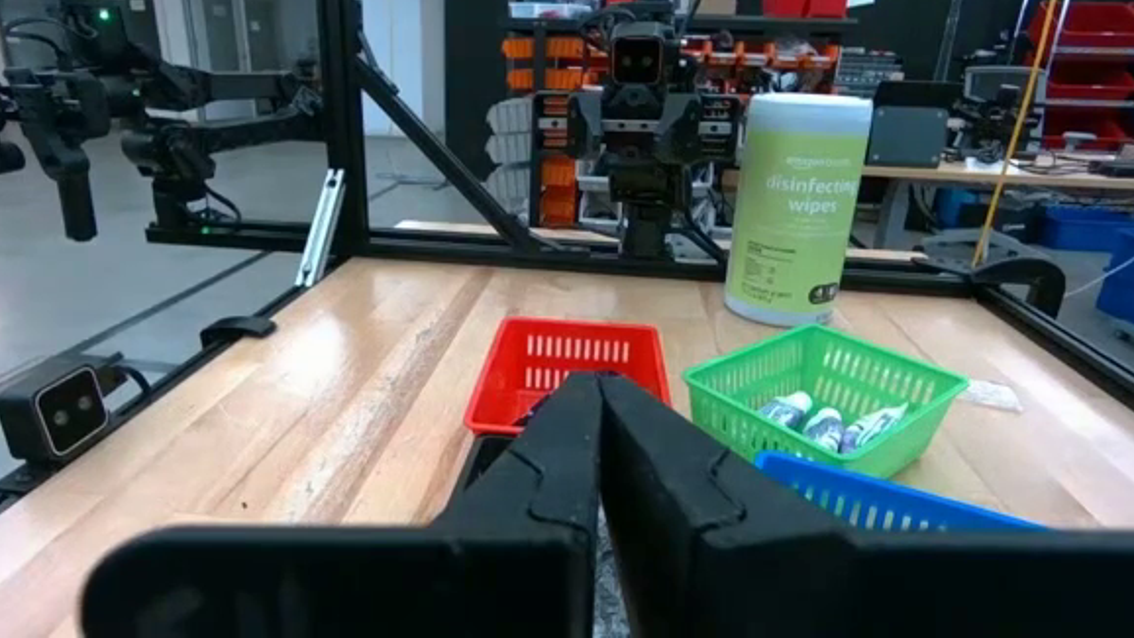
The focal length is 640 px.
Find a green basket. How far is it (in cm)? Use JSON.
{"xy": [862, 379], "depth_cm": 45.9}
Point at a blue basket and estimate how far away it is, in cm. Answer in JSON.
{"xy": [870, 501], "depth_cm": 29.7}
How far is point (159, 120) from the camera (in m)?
0.798
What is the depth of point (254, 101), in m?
0.964
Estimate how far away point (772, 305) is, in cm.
61.6
